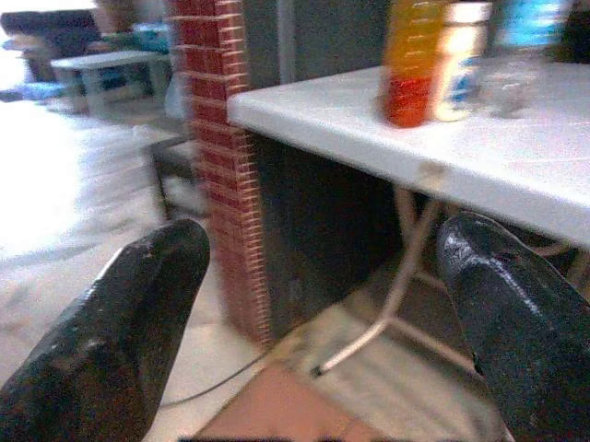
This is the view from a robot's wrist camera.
**Work out how far the spot at x=481, y=146 is from the camera's viewpoint. Roughly is fine.**
430 mm

**camera to the spot at x=493, y=309 distance pls
Roughly is fine.**
74 mm

**Of the spot at x=533, y=307 and the spot at x=185, y=63, which is a longer way from the camera?**
the spot at x=185, y=63

**Identify whichever of the spot at x=165, y=255 and the spot at x=432, y=134 lies farther from the camera.**
the spot at x=432, y=134

**Report the point-to-point distance between the spot at x=533, y=307 and the spot at x=245, y=216. Roughly is fine.**
760 mm

